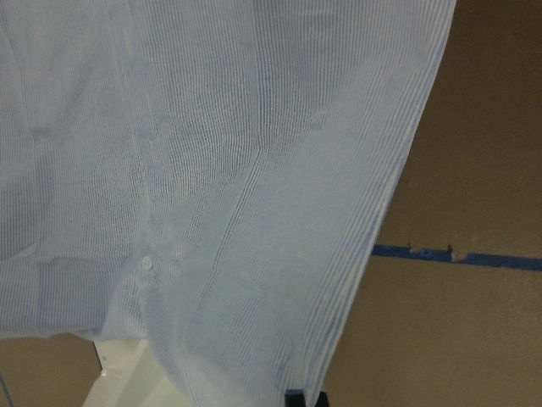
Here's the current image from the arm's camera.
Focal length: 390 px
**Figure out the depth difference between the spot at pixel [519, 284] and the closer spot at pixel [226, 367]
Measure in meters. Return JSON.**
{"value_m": 0.074}

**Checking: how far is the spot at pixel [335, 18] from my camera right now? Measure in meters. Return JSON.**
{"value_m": 0.269}

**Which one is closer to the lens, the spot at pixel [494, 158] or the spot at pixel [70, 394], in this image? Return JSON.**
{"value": "spot at pixel [494, 158]"}

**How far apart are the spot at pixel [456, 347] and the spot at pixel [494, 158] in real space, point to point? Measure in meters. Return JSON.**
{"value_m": 0.160}

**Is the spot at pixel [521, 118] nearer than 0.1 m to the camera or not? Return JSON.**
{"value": false}

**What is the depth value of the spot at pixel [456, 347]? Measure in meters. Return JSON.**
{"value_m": 0.322}

